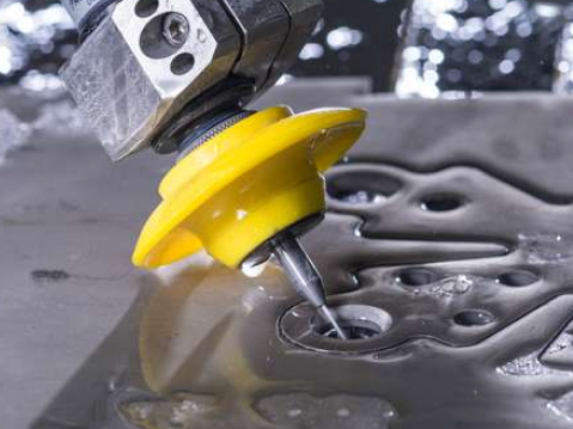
the yellow cone-shaped nozzle observed depth (mm) = 598
closer one (pixel (486,37), the cutting point) = cutting point
pixel (369,220) range from camera (mm) = 693
farther from lens, pixel (119,216) or pixel (391,63) = pixel (391,63)
